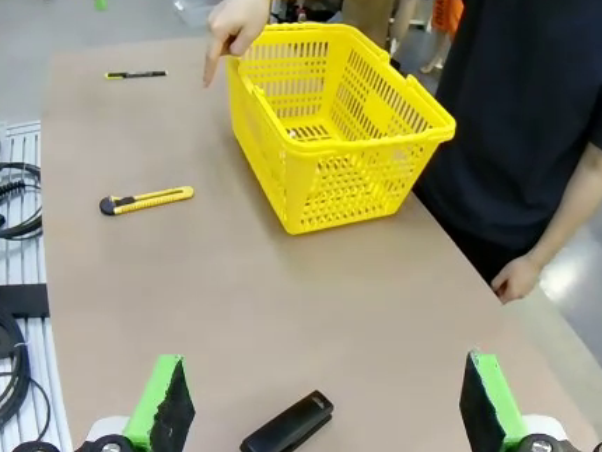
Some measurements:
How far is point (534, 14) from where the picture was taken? 680 mm
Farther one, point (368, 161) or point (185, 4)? Point (185, 4)
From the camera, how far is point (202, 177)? 811 mm
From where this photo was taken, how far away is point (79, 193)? 747 mm
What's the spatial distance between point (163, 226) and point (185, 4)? 3072 mm
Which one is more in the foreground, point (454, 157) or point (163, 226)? Point (163, 226)
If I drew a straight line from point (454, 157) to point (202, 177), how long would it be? 460 mm
